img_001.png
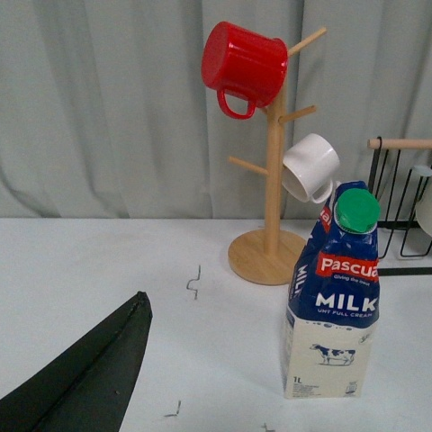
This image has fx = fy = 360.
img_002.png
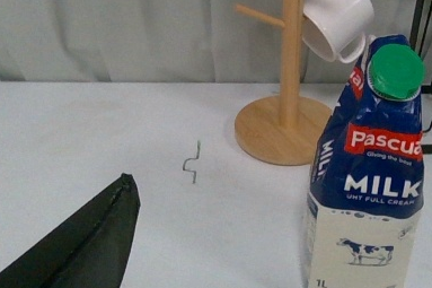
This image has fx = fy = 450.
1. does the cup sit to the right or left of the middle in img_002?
Right.
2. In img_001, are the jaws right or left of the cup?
Left.
